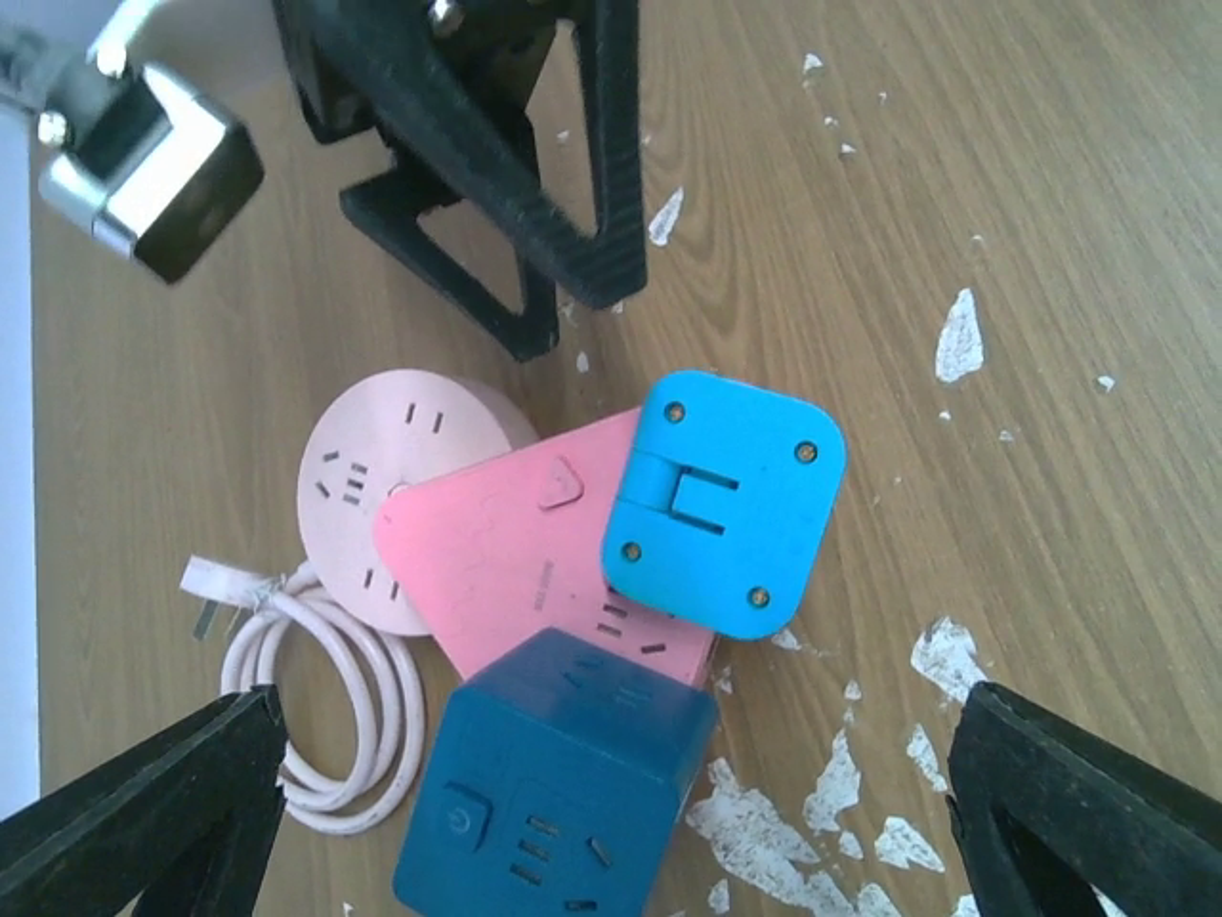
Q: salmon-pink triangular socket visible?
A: Yes
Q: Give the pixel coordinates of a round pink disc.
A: (373, 478)
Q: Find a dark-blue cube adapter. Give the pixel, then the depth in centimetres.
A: (554, 793), 17 cm
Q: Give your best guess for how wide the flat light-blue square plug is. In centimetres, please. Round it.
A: The flat light-blue square plug: about 6 cm.
